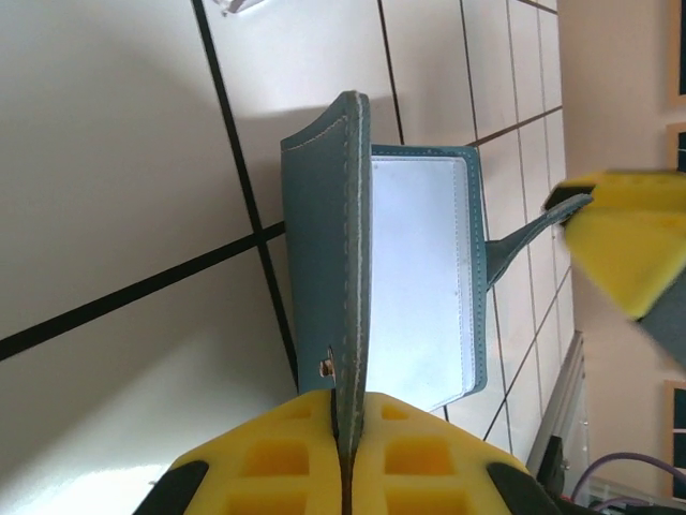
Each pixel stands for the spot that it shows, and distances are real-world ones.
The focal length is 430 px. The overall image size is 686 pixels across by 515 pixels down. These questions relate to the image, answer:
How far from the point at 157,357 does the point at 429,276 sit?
0.310 ft

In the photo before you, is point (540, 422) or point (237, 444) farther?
point (540, 422)

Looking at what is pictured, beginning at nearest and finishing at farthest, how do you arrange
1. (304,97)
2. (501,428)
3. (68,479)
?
(68,479), (304,97), (501,428)

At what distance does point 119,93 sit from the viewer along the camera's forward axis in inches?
3.90

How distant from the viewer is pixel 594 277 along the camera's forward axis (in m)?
0.158

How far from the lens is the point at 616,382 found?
0.631m

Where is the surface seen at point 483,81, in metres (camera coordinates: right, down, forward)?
(0.098, -0.123, 0.290)

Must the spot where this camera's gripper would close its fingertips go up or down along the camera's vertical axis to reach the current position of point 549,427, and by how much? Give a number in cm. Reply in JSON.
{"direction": "down", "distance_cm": 15.0}

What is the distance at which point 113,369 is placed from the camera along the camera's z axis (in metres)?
0.099

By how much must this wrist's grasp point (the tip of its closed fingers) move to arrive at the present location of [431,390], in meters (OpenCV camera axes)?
(0.033, 0.015, 0.066)

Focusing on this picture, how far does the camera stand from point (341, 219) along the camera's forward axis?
7.7cm

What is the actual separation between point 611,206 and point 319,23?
14.5 cm

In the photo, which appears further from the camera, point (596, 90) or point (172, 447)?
point (596, 90)

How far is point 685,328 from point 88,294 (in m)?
0.182

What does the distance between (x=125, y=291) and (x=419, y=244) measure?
0.096 m

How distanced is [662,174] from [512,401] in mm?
230

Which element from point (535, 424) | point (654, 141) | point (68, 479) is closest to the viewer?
point (68, 479)

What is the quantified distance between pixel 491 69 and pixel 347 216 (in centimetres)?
28.2

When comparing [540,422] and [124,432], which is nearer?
[124,432]

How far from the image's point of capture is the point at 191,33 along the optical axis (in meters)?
0.114

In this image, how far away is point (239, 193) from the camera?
128 mm

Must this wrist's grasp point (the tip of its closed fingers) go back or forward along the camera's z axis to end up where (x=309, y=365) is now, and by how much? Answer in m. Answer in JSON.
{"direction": "forward", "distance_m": 0.028}

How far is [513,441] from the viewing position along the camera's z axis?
365mm

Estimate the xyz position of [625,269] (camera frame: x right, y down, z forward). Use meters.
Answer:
(0.101, 0.003, 0.149)

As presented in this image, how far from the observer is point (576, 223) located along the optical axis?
0.539 feet

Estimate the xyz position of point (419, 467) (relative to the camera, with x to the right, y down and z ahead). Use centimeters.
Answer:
(1.3, 3.5, 7.1)

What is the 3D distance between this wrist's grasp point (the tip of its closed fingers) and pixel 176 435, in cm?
5.0
